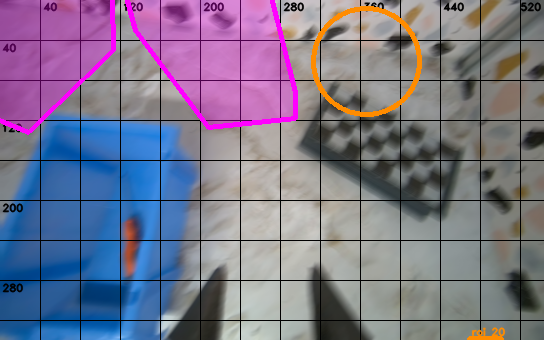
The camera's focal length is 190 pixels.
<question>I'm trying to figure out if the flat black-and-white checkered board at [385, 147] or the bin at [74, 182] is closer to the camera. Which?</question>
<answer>The bin.</answer>
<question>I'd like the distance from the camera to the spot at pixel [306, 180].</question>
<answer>13.1 inches.</answer>
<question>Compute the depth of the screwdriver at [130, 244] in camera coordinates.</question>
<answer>10.8 inches.</answer>
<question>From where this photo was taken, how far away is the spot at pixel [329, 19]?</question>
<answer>15.8 inches.</answer>
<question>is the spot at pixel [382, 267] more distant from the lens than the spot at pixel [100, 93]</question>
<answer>No.</answer>
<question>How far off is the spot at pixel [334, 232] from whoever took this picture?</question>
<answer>12.3 inches.</answer>
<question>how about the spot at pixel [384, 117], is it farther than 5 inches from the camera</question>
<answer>Yes.</answer>
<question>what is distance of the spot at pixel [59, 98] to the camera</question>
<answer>13.9 inches.</answer>
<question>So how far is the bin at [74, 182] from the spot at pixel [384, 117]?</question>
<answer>18.6 inches.</answer>
